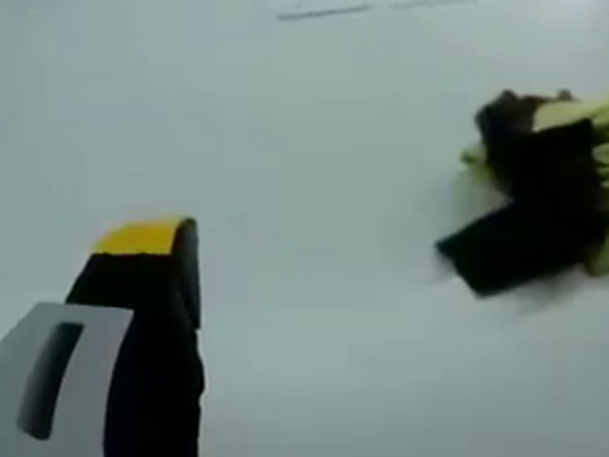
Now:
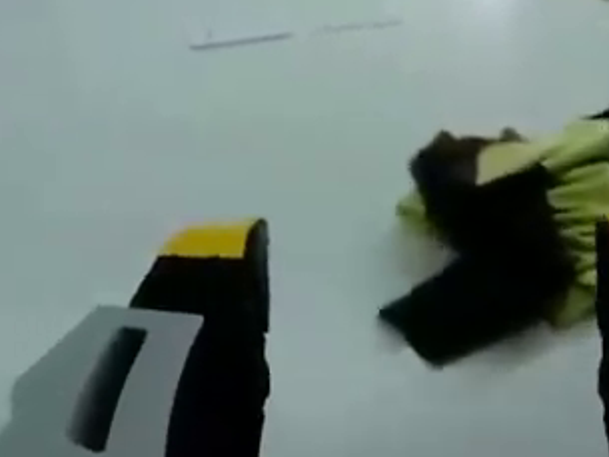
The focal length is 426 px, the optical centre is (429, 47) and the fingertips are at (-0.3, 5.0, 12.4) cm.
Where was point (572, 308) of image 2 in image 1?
[608, 256]
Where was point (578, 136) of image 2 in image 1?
out of view
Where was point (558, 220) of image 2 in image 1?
[601, 174]
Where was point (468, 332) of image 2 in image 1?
[511, 268]
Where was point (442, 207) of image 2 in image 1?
[501, 156]
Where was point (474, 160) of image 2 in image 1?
[531, 116]
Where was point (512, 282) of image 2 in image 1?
[555, 224]
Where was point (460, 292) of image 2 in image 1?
[508, 232]
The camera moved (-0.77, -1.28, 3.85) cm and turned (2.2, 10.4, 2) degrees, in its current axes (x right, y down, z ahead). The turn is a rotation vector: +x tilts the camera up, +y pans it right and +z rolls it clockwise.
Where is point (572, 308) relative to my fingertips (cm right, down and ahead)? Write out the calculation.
In image 1: (608, 256)
Lens distortion: too large to triangulate
Depth ≈ 20.6 cm
Right of the camera ≈ 8.4 cm
Down from the camera ≈ 15.4 cm
Offset = (right, down, depth) - fingertips = (8.4, 15.4, 20.6) - (-0.3, 5.0, 12.4) = (8.7, 10.4, 8.2) cm
If I closed now, would that point be between the fingertips? no
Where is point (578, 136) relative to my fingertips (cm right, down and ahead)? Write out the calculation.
In image 1: out of view, so can't triangulate
Depth ≈ 27.0 cm
Right of the camera ≈ 10.0 cm
Down from the camera ≈ 6.0 cm
Offset = (right, down, depth) - fingertips = (10.0, 6.0, 27.0) - (-0.3, 5.0, 12.4) = (10.3, 1.0, 14.6) cm
If I closed now, would that point be between the fingertips? no
